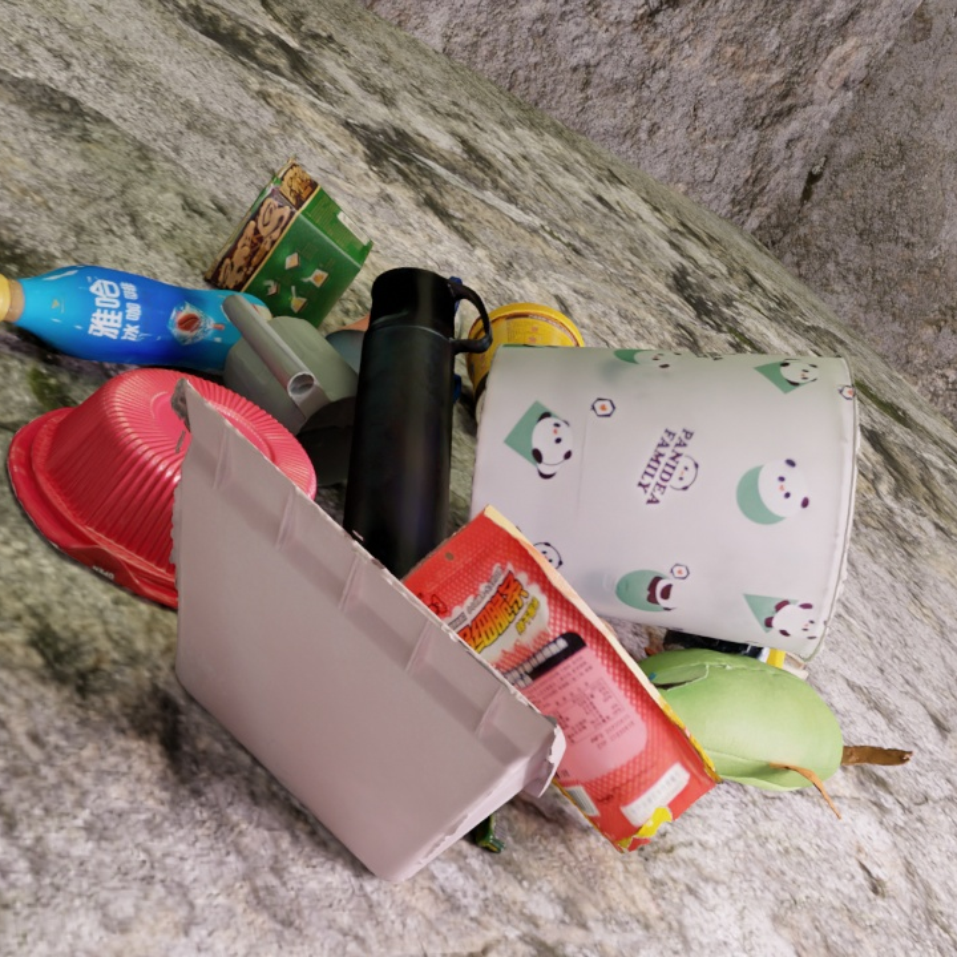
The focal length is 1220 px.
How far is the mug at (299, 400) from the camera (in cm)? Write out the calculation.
Edge pixels: (223, 303), (351, 441)
Actual size ≈ 13.5 cm
Apparent size = √((351 − 223)² + (441 − 303)²) = 188 px
Depth = focal length × actual size / apparent size = 1220 × 13.5 / 188 = 87.6 cm
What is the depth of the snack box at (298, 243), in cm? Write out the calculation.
Edge pixels: (299, 164), (216, 288)
Actual size ≈ 13.2 cm
Apparent size = √((299 − 216)² + (288 − 164)²) = 149 px
Depth = focal length × actual size / apparent size = 1220 × 13.2 / 149 = 108.1 cm
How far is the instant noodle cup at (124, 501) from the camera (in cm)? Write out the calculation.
Edge pixels: (62, 552), (248, 400)
Actual size ≈ 14.6 cm
Apparent size = √((248 − 62)² + (552 − 400)²) = 240 px
Depth = focal length × actual size / apparent size = 1220 × 14.6 / 240 = 74.2 cm
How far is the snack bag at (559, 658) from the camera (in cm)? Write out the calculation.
Edge pixels: (455, 532), (672, 821)
Actual size ≈ 21.0 cm
Apparent size = √((672 − 455)² + (821 − 532)²) = 361 px
Depth = focal length × actual size / apparent size = 1220 × 21.0 / 361 = 71.0 cm
